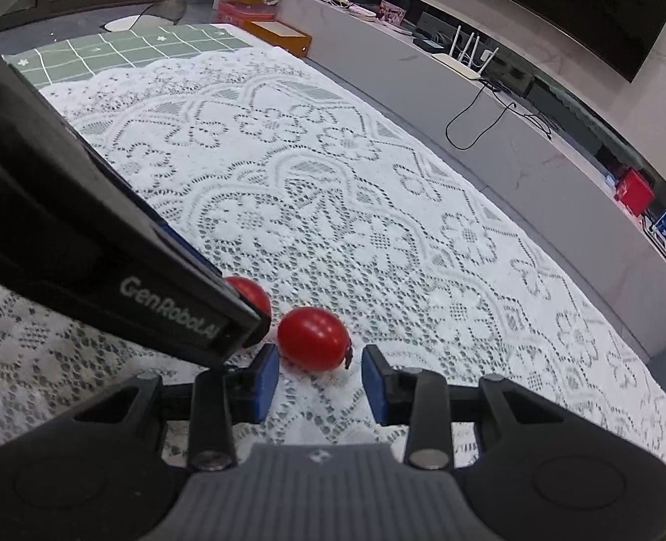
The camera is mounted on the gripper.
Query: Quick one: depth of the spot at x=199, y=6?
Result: 192.1 cm.
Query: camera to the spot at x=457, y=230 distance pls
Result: 31.0 cm.
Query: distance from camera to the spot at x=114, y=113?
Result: 26.2 cm.
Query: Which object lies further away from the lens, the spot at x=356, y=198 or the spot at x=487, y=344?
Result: The spot at x=356, y=198.
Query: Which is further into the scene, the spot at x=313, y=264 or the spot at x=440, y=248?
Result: The spot at x=440, y=248.
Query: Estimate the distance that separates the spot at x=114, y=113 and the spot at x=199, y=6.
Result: 243.5 cm.
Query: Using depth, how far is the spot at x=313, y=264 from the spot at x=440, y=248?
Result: 11.1 cm.
